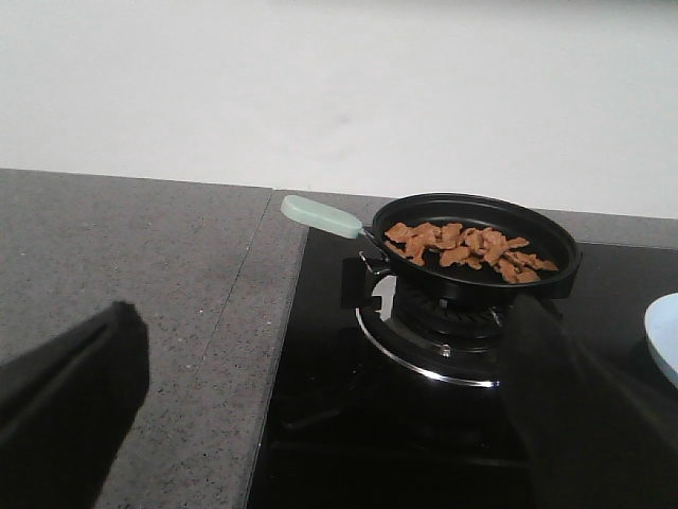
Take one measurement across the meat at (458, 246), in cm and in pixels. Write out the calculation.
Real size: about 14.5 cm
Edge pixels: (386, 233), (555, 265)
Apparent size = sqrt((555 - 386)^2 + (265 - 233)^2) = 172 px
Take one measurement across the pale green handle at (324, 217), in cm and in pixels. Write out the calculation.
Real size: about 6.4 cm
Edge pixels: (282, 203), (362, 230)
Apparent size = sqrt((362 - 282)^2 + (230 - 203)^2) = 84 px
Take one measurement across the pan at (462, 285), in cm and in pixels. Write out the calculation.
Real size: about 19.6 cm
Edge pixels: (321, 229), (577, 266)
Apparent size = sqrt((577 - 321)^2 + (266 - 229)^2) = 259 px
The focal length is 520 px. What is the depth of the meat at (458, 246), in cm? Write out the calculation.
Depth = focal length * real size / apparent size = 520 * 14.5 / 172 = 43.8 cm
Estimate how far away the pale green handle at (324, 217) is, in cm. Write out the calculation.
Depth = focal length * real size / apparent size = 520 * 6.4 / 84 = 39.6 cm
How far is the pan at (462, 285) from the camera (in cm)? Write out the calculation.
Depth = focal length * real size / apparent size = 520 * 19.6 / 259 = 39.4 cm
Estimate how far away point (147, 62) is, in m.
0.64
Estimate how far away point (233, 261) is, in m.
0.54
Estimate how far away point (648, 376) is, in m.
0.41
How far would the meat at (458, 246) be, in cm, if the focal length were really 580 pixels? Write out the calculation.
Depth = focal length * real size / apparent size = 580 * 14.5 / 172 = 48.9 cm
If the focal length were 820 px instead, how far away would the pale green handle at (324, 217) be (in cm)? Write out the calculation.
Depth = focal length * real size / apparent size = 820 * 6.4 / 84 = 62.5 cm
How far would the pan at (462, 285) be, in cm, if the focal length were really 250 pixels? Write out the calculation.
Depth = focal length * real size / apparent size = 250 * 19.6 / 259 = 18.9 cm
